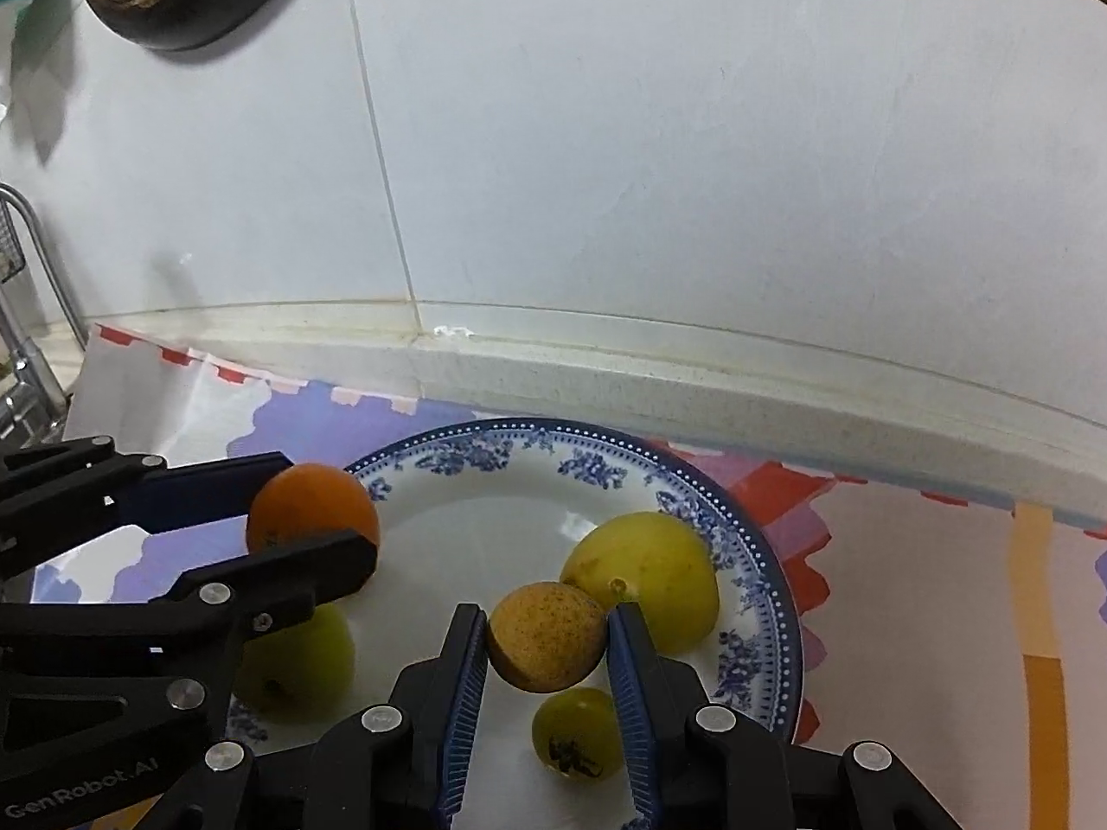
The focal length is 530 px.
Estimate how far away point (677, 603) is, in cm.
14.4
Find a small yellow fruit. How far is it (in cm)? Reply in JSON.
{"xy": [546, 638], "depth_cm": 10.9}
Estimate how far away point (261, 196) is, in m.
0.238
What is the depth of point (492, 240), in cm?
21.8
